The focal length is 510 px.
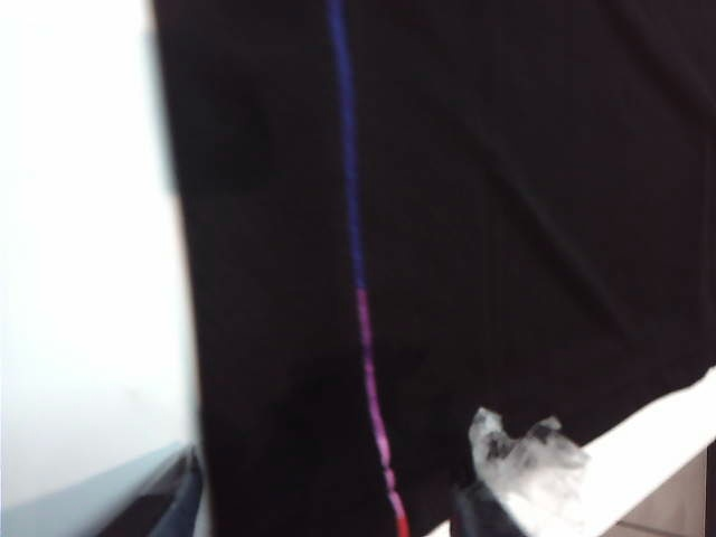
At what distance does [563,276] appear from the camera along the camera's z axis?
0.534 ft

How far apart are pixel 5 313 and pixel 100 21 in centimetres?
4.8

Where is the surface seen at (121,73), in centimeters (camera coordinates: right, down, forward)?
(-4.0, -3.2, 8.3)

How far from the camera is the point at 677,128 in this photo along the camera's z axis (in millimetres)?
195

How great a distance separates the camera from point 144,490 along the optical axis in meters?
0.095

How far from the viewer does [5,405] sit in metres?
0.080

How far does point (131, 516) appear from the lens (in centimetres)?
7.9

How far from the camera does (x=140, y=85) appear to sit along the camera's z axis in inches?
3.36

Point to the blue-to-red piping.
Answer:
[356,239]

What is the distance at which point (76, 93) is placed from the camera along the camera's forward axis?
0.080 meters

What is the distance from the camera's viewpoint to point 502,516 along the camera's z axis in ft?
0.267

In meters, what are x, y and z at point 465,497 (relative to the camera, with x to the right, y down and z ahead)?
(0.017, 0.039, 0.087)
